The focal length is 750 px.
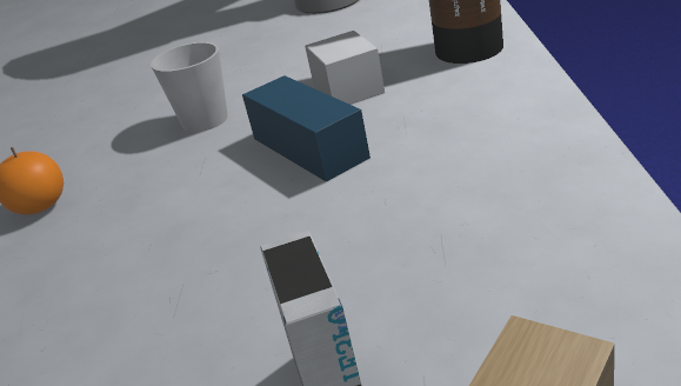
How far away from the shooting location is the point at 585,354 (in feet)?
1.210

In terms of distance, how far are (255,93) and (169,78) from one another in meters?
0.094

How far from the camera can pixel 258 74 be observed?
88.6cm

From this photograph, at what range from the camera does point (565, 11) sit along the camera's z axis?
2.476m

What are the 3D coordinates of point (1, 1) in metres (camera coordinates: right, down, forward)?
(-0.633, -0.358, 1.406)

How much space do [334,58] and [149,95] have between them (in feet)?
0.859

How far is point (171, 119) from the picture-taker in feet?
2.706

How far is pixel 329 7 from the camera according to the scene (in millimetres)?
1018

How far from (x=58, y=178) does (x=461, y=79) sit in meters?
0.408

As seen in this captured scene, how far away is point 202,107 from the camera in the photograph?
30.22 inches

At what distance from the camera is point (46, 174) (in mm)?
678

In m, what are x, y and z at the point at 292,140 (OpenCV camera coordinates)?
(-0.043, -0.047, 0.673)

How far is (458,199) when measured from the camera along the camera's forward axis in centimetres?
59.6

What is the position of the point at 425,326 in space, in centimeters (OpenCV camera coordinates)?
(5.5, 8.6, 48.4)

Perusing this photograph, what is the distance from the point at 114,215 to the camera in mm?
673
